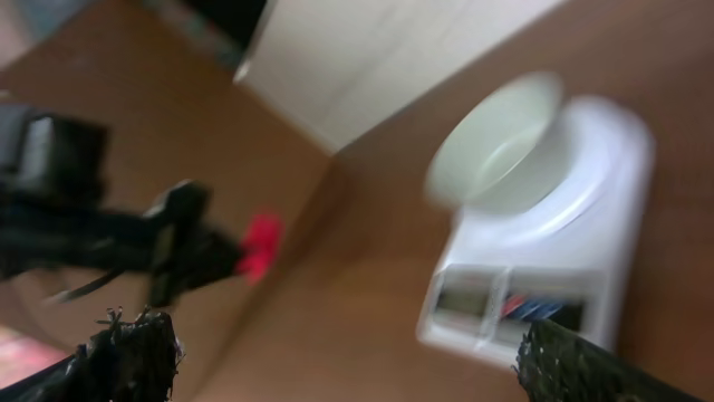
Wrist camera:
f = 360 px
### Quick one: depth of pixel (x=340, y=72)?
863 millimeters

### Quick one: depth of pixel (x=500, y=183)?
251 millimeters

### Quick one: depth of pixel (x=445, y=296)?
320 millimeters

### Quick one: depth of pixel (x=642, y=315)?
206 millimeters

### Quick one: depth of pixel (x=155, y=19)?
982 millimeters

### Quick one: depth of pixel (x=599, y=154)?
250 millimeters

